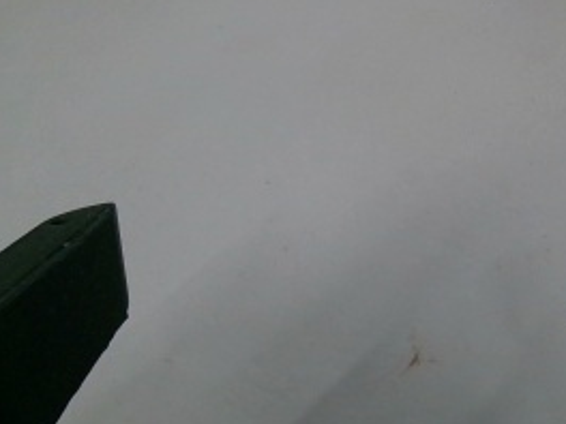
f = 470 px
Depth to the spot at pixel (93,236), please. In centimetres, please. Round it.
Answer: 8 centimetres
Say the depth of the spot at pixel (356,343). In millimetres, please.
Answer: 138 millimetres
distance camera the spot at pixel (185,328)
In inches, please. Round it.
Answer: 6 inches
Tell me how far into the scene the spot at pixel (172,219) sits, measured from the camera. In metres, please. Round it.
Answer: 0.18 metres
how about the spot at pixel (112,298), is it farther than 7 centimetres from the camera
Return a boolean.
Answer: true
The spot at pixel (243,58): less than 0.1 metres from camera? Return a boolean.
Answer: false
